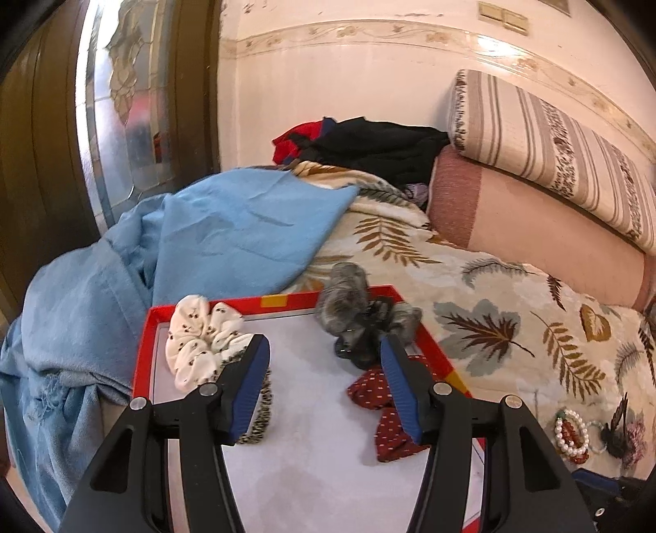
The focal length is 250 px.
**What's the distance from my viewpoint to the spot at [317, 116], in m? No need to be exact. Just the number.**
0.76

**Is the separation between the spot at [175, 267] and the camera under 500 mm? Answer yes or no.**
Yes.

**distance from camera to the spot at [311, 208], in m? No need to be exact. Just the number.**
0.45

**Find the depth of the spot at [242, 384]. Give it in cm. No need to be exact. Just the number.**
8

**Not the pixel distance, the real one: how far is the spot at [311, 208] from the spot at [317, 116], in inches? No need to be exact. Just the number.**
21

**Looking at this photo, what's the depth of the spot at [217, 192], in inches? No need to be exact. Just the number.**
19

